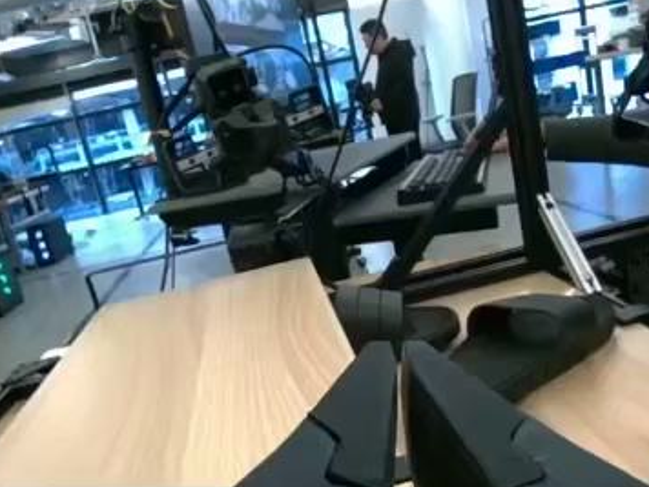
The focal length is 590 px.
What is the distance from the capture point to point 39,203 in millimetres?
4951

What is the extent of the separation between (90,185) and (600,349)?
4.977 metres

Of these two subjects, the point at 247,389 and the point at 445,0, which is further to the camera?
the point at 445,0

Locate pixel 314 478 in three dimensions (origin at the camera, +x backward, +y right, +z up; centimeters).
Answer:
(-5.9, -0.1, -2.4)

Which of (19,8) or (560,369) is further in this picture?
(19,8)

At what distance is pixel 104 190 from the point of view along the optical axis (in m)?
4.979

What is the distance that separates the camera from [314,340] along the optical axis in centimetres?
35.1

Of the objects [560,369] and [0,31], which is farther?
[0,31]

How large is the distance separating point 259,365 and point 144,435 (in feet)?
0.241

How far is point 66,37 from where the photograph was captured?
4.887 meters

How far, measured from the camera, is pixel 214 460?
0.832 feet

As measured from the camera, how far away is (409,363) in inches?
3.74

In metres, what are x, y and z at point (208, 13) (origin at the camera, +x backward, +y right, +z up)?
(-1.166, -0.226, 0.448)

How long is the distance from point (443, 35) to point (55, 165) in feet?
10.740

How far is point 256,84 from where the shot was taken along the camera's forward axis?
66.1cm

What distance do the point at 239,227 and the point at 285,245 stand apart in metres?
0.071

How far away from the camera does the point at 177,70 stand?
1.252 meters

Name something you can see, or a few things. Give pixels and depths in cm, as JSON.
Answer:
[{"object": "shelf board", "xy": [205, 378], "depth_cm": 33.4}]
